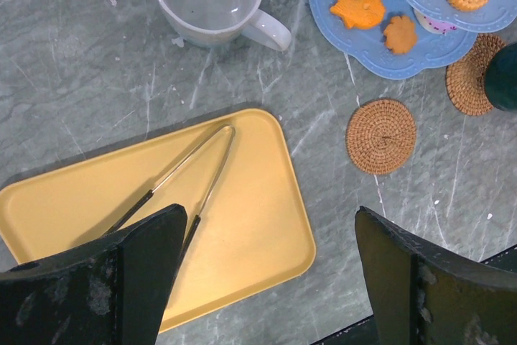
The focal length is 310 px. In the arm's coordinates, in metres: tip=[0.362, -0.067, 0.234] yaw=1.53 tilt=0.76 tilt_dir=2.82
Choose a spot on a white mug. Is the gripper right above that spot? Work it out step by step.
White mug: pixel (209, 21)
Where the gripper would land: (229, 158)
Error right in the picture ≈ -0.020 m
Error up in the picture ≈ 0.146 m
Picture right, in the arm's axes = (cos(yaw), sin(yaw)) = (cos(1.53), sin(1.53)) = (0.041, 0.999)
Picture up, in the arm's axes = (-sin(yaw), cos(yaw)) = (-0.999, 0.041)
Move = error right × picture right + error up × picture up = -0.020 × (0.041, 0.999) + 0.146 × (-0.999, 0.041) = (-0.147, -0.014) m
Goal = tip + move = (0.362, -0.067) + (-0.147, -0.014) = (0.215, -0.081) m
Length of the move = √((-0.147)² + (-0.014)²) = 0.148 m
Lined up (within 0.02 m)? 0.148 ≥ 0.02, so no
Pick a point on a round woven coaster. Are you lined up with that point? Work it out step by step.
Round woven coaster: pixel (380, 133)
Where the gripper would land: (229, 158)
Error right in the picture ≈ 0.190 m
Error up in the picture ≈ 0.030 m
Picture right, in the arm's axes = (cos(yaw), sin(yaw)) = (cos(1.53), sin(1.53)) = (0.041, 0.999)
Picture up, in the arm's axes = (-sin(yaw), cos(yaw)) = (-0.999, 0.041)
Move = error right × picture right + error up × picture up = 0.190 × (0.041, 0.999) + 0.030 × (-0.999, 0.041) = (-0.022, 0.191) m
Goal = tip + move = (0.362, -0.067) + (-0.022, 0.191) = (0.340, 0.124) m
Length of the move = √((-0.022)² + 0.191²) = 0.192 m
Lined up (within 0.02 m)? 0.192 ≥ 0.02, so no
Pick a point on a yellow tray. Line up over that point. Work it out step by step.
Yellow tray: pixel (57, 208)
Where the gripper would land: (229, 158)
Error right in the picture ≈ -0.183 m
Error up in the picture ≈ -0.050 m
Picture right, in the arm's axes = (cos(yaw), sin(yaw)) = (cos(1.53), sin(1.53)) = (0.041, 0.999)
Picture up, in the arm's axes = (-sin(yaw), cos(yaw)) = (-0.999, 0.041)
Move = error right × picture right + error up × picture up = -0.183 × (0.041, 0.999) + (-0.050) × (-0.999, 0.041) = (0.042, -0.185) m
Goal = tip + move = (0.362, -0.067) + (0.042, -0.185) = (0.404, -0.252) m
Length of the move = √(0.042² + (-0.185)²) = 0.190 m
Lined up before the move (within 0.02 m)? 0.190 ≥ 0.02, so no
